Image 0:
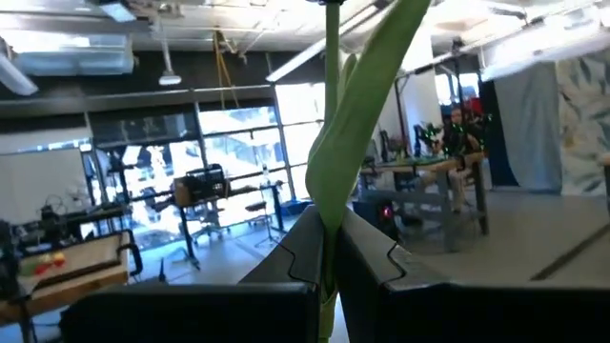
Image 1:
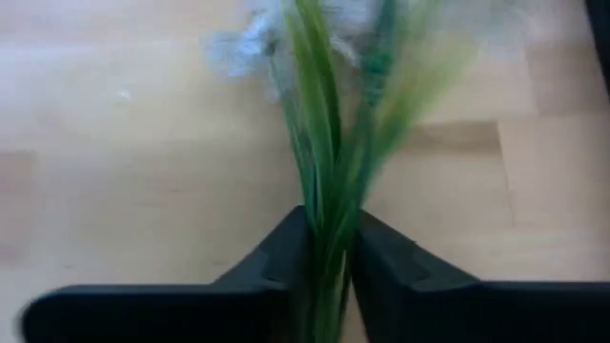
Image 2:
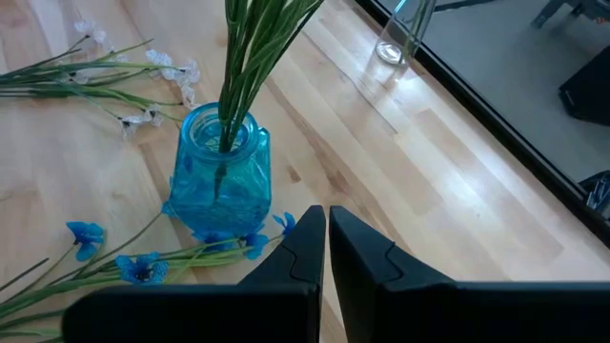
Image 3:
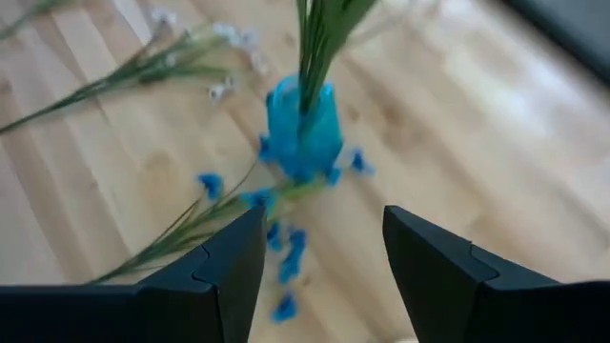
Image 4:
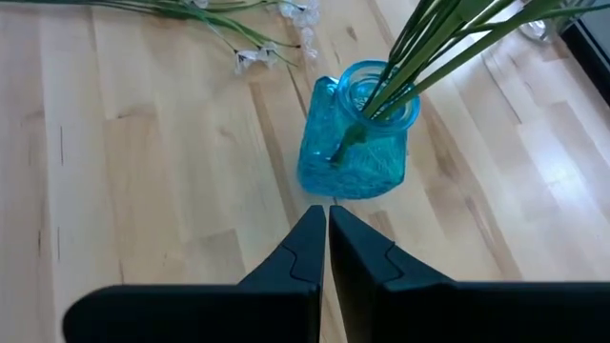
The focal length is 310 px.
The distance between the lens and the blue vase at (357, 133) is 0.18 metres.
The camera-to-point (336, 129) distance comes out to 0.18 metres.
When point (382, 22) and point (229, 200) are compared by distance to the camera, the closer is point (229, 200).
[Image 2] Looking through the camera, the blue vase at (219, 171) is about 0.20 metres away.
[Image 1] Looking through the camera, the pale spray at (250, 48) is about 0.13 metres away.
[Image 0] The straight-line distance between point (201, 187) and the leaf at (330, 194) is 4.04 metres.
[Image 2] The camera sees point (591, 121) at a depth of 1.85 metres.
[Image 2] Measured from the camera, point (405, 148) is 0.37 metres away.
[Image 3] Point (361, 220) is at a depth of 0.34 metres.
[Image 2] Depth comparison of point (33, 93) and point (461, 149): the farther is point (461, 149).
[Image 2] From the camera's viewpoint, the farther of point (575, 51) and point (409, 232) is point (575, 51).
